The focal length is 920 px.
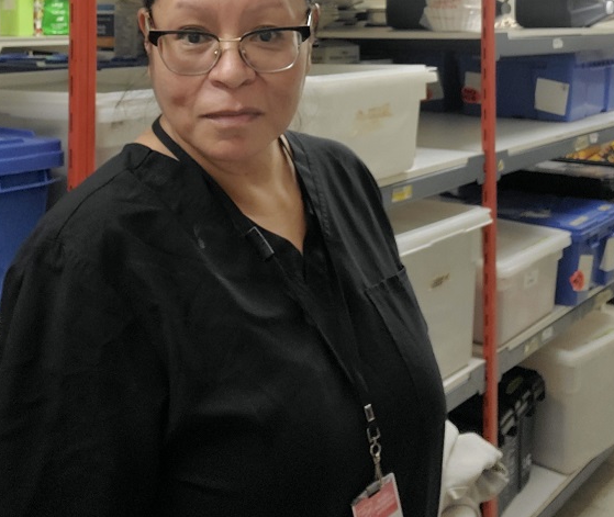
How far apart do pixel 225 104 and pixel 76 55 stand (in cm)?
43

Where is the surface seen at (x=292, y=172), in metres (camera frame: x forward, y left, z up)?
(1.22, 0.02, 0.11)

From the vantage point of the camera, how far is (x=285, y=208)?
116cm

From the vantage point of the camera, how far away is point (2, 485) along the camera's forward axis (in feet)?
3.07

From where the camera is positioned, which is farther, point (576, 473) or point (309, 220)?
point (576, 473)

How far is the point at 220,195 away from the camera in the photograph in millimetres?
1052

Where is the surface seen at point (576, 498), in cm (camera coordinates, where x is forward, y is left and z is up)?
(326, -94, -84)

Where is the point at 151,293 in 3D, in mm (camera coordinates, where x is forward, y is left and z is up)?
(960, 163, -37)

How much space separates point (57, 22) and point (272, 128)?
13.9ft

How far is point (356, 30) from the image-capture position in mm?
2999

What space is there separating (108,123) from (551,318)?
1.84 metres

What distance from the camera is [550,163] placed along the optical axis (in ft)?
11.8

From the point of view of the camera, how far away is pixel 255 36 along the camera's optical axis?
1027 mm

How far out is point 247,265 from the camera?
1.04 meters

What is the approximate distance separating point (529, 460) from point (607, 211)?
34.6 inches

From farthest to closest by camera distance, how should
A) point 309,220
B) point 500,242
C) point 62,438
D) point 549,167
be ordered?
point 549,167 → point 500,242 → point 309,220 → point 62,438

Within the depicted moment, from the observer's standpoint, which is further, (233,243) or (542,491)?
(542,491)

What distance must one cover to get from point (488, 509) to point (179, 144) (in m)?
1.83

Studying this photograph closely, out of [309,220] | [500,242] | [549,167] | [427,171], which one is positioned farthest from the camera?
[549,167]

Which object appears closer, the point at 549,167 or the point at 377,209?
the point at 377,209

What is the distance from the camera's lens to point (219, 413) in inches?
38.2

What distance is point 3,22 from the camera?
15.5 ft

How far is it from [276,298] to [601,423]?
7.98ft
